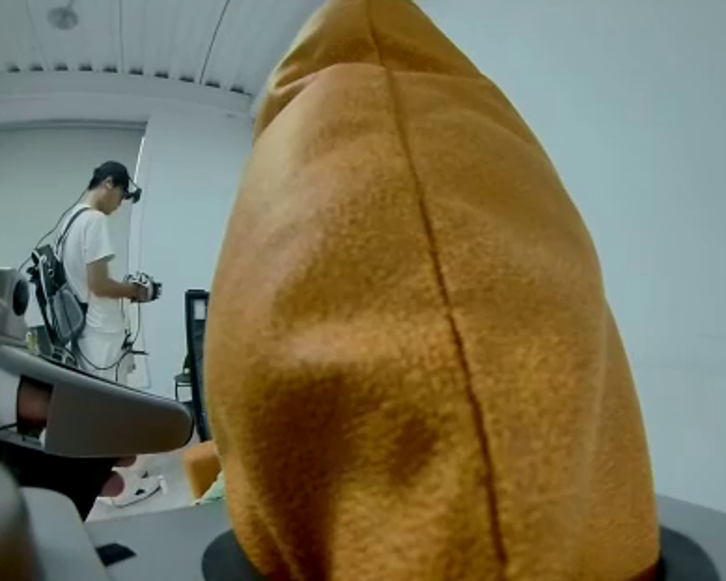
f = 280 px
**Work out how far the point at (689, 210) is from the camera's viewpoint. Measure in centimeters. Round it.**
Around 28 centimeters.

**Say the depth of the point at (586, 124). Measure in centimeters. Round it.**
I'd estimate 44 centimeters.

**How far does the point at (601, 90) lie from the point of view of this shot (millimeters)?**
Roughly 409 millimeters.

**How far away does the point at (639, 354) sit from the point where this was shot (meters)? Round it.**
It's about 0.34 meters away.

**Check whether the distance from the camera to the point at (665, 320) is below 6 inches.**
nope

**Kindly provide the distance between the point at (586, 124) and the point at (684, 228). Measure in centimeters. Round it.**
Approximately 30 centimeters.

